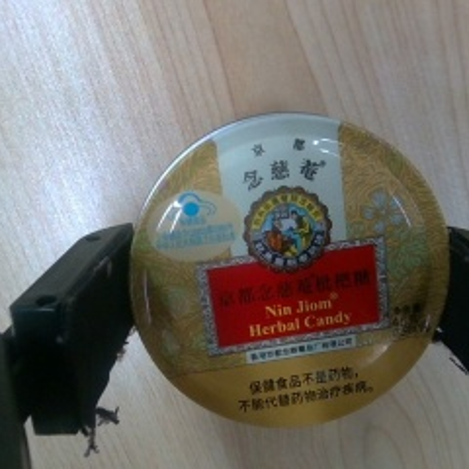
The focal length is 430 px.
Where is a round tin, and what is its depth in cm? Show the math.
Position in the image: (290, 262)
Endpoints: (131, 269), (448, 269)
Size in pixels = 448 - 131 = 317 px
Real size ~ 6.3 cm
Distance from the camera = focal length * real size / size in pixels = 430 * 6.3 / 317 = 8.5 cm
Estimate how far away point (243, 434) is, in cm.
13.5
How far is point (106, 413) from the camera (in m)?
0.13
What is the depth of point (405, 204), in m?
0.08
